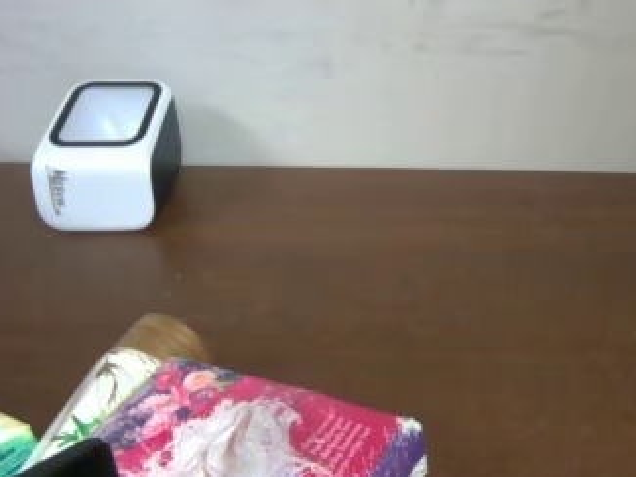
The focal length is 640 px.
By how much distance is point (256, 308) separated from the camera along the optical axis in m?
0.438

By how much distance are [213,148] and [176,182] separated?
5.2 centimetres

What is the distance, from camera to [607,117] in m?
0.573

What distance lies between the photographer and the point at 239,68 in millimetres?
608

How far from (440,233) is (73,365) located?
274 millimetres

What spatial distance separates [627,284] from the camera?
42.8 centimetres

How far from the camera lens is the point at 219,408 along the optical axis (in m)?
0.274

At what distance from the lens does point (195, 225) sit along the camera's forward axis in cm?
55.1

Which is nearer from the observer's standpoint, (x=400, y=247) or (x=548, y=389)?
(x=548, y=389)

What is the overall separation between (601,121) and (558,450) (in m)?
0.379

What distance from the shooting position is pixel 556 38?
548mm

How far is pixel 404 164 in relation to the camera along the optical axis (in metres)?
0.629

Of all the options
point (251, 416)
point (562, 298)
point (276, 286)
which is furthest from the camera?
point (276, 286)

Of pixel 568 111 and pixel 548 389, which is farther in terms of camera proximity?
pixel 568 111

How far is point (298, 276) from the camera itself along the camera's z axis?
0.469 metres

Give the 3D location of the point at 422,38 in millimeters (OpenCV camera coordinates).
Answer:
(95, -180, 569)

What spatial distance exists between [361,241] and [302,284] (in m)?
0.073

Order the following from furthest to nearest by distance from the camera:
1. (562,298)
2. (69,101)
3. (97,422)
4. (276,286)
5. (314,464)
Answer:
(69,101) > (276,286) > (562,298) > (97,422) > (314,464)

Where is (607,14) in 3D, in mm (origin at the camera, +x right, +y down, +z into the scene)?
(256, -199, 531)

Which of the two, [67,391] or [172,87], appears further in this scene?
[172,87]

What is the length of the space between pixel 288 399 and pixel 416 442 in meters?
0.057

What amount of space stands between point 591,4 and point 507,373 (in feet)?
1.173

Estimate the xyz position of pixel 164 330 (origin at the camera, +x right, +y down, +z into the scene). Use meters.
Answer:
(-0.077, 0.048, 0.352)
